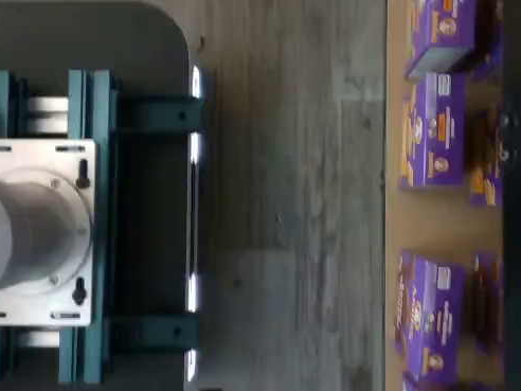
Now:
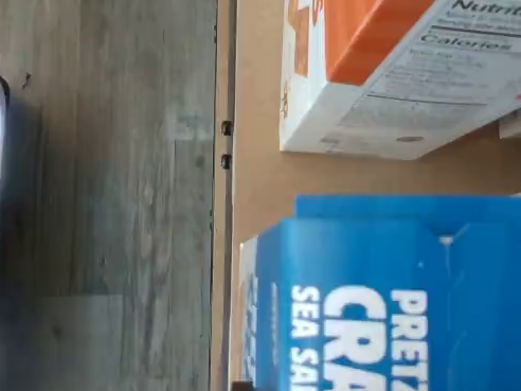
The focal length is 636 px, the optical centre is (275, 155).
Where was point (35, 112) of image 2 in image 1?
[210, 76]
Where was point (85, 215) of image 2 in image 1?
[258, 174]
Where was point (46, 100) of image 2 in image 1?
[219, 62]
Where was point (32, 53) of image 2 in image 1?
[205, 17]
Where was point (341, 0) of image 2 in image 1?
out of view
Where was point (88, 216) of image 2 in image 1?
[261, 175]
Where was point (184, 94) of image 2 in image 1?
[351, 54]
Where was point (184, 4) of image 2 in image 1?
out of view
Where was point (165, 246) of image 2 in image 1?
[335, 205]
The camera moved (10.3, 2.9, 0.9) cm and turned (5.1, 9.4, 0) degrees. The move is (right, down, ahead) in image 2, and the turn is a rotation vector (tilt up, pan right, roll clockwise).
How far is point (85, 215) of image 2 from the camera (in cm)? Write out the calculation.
Match in image 1: (258, 174)
Lens distortion: small
With the camera's turn undone = (258, 174) rotated by (-5.1, -9.4, 0) degrees = (152, 232)
Disparity in x = 152 - 85 = 67 px
Pixels from centre = 152 - 275 = -123 px
Depth = (focal length * move right - pixels from centre * move ahead) / disparity = (636 * 10.3 - (-123) * 0.9) / 67 = (6550.8 - (-110.7)) / 67 = 6661.5 / 67 = 99.4 cm
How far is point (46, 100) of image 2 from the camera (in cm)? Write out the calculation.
Match in image 1: (219, 62)
Lens distortion: small
With the camera's turn undone = (219, 62) rotated by (-5.1, -9.4, 0) degrees = (112, 118)
Disparity in x = 112 - 46 = 66 px
Pixels from centre = 112 - 275 = -163 px
Depth = (focal length * move right - pixels from centre * move ahead) / disparity = (636 * 10.3 - (-163) * 0.9) / 66 = (6550.8 - (-146.7)) / 66 = 6697.5 / 66 = 101.5 cm
